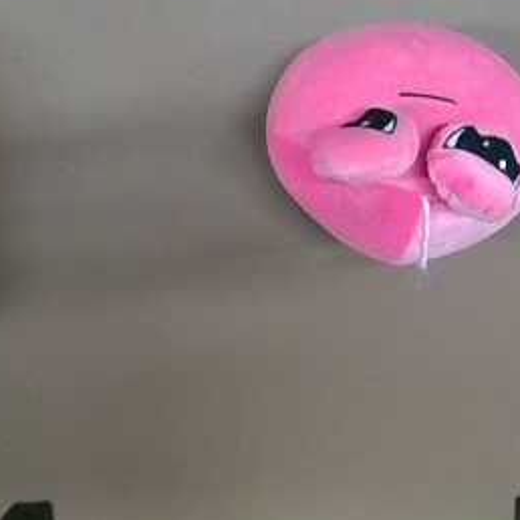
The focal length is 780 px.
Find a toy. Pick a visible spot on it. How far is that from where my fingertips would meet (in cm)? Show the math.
Where the fingertips would meet: pixel (286, 512), depth ~ 16.4 cm
Toy: pixel (406, 136), depth ~ 42.1 cm
Ahead = object depth - fingertip depth = 42.1 - 16.4 = 25.7 cm
Right of the fingertips ~ 4.8 cm
Down from the fingertips ~ -11.0 cm
Distance = sqrt(ahead**2 + right**2 + down**2) = sqrt(25.7**2 + 4.8**2 + (-11.0)**2) = 28.4 cm
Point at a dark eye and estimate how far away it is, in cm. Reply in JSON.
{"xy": [496, 150], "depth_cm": 43.6}
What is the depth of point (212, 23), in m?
0.57
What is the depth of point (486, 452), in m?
0.67
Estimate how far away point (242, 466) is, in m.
0.68
